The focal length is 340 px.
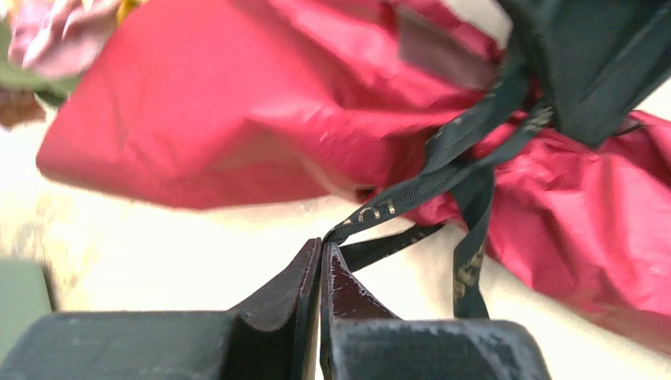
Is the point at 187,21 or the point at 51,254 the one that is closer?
the point at 187,21

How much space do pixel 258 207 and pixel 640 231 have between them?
0.22m

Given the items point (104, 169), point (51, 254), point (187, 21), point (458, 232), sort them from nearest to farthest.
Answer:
point (187, 21) → point (104, 169) → point (458, 232) → point (51, 254)

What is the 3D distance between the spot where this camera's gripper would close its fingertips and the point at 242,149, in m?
0.06

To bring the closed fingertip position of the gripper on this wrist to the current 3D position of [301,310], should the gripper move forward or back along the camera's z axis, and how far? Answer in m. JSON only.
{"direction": "back", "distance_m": 0.071}

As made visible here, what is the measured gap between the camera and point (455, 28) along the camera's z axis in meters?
0.18

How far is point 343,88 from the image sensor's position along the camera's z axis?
134mm

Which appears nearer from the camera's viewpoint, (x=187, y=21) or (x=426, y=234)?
(x=187, y=21)

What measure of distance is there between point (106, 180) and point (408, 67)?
160 mm

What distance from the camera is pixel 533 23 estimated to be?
0.13 m

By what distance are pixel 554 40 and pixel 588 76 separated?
2.6cm

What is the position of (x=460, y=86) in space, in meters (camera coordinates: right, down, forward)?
(0.049, -0.043, 0.139)

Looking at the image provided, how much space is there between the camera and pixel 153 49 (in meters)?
0.15

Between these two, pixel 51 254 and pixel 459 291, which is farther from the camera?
pixel 51 254

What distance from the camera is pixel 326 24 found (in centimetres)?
13.0

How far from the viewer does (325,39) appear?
0.13m

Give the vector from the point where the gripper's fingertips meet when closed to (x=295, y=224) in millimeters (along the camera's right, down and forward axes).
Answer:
(-25, -1, 98)

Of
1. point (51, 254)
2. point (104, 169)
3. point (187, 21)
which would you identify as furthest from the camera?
point (51, 254)

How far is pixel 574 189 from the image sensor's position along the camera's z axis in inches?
5.52

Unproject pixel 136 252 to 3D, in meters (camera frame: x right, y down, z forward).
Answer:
(-0.170, 0.051, 0.283)

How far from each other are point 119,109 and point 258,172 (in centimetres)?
7.3

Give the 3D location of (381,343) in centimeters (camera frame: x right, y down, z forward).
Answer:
(0.4, 1.4, 3.1)

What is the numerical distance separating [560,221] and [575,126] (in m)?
0.06

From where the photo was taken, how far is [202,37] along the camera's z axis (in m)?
0.15

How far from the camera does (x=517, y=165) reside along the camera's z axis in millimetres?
149

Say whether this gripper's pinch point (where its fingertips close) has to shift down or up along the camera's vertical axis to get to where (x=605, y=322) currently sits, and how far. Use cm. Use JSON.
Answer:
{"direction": "down", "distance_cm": 3.5}

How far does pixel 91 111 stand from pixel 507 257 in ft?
0.71
